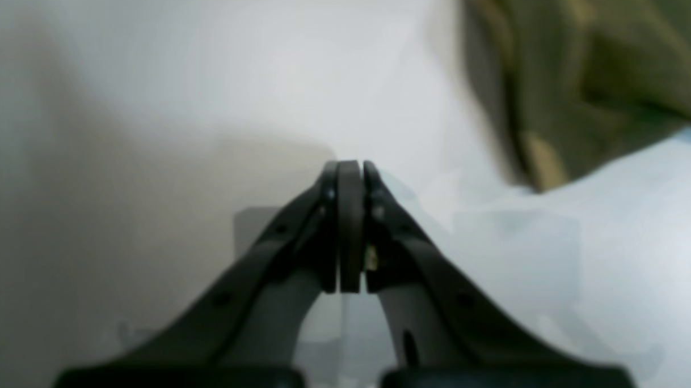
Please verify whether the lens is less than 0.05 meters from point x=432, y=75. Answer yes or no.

no

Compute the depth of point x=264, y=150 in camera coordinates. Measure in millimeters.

127 millimeters

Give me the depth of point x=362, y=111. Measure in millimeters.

122 millimeters

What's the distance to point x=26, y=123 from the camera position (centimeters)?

14.5 centimeters

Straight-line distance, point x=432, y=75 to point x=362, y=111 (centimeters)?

3.0 centimeters

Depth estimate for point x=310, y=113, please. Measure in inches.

4.8 inches

